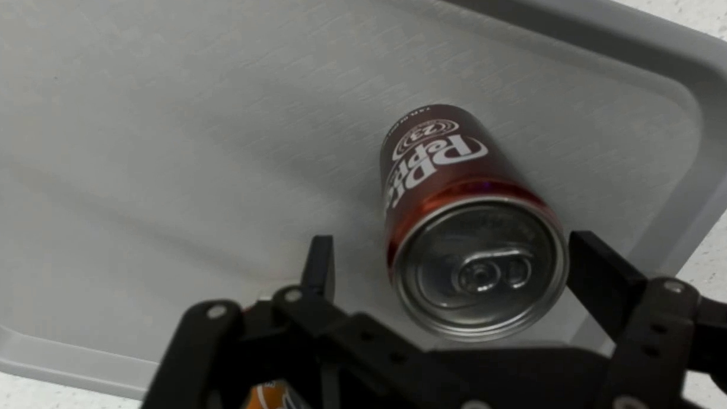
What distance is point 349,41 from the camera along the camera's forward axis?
0.201 m

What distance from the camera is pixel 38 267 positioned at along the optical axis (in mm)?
262

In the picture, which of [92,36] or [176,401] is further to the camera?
[92,36]

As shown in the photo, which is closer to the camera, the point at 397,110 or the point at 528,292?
the point at 528,292

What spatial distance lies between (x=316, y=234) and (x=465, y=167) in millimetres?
128

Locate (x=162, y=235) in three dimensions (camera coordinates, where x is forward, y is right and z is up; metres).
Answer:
(0.251, -0.115, -0.018)

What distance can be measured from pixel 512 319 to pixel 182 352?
0.329 ft

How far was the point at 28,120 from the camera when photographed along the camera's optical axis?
221mm

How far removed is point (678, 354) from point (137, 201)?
0.245 meters

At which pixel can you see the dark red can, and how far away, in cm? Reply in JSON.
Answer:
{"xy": [480, 265], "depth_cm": 13.3}

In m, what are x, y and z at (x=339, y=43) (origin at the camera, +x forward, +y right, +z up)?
(0.202, -0.011, 0.075)

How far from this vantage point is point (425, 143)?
0.166 meters

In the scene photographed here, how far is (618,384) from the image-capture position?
0.074m

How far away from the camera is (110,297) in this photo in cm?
27.2

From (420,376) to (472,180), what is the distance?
69mm

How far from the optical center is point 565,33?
195 millimetres

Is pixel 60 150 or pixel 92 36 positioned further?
pixel 60 150

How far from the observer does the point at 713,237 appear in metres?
0.248
